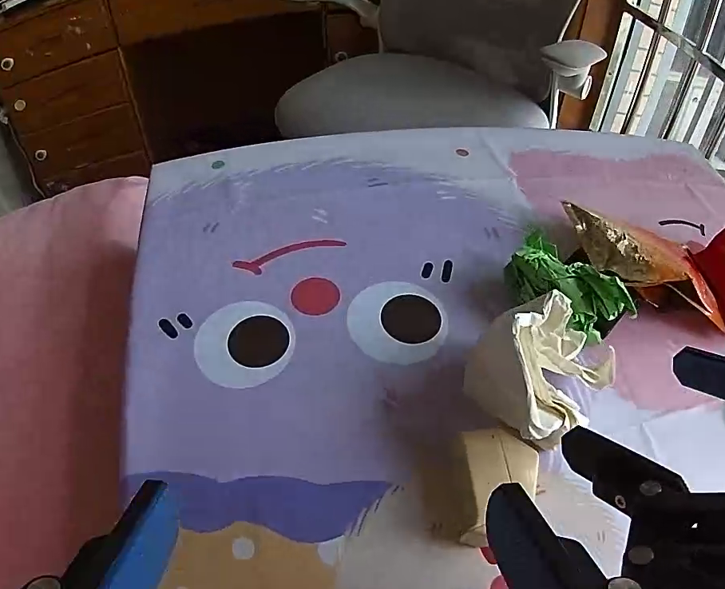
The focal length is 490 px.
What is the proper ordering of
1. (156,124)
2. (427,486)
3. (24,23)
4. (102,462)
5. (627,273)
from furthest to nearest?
(156,124) → (24,23) → (102,462) → (627,273) → (427,486)

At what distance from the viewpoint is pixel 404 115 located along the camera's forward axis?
0.870 metres

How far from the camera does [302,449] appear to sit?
0.267 m

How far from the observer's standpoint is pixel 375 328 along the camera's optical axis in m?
0.323

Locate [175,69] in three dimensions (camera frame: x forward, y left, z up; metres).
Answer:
(1.115, 0.465, 0.598)

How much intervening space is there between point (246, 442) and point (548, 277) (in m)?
0.214

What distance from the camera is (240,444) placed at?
0.877ft

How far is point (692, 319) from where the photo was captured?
1.118 ft

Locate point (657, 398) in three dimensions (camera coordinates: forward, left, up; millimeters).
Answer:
(293, -207, -64)

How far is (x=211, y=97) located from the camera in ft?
3.950

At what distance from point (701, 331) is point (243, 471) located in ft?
1.188

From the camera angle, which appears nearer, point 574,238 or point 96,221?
point 574,238

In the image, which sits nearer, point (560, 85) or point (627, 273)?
point (627, 273)

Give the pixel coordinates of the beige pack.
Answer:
(485, 482)

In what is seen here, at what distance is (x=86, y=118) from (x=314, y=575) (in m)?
1.292

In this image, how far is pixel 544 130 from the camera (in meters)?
0.510

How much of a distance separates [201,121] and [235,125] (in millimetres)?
94

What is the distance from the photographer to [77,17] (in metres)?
0.894
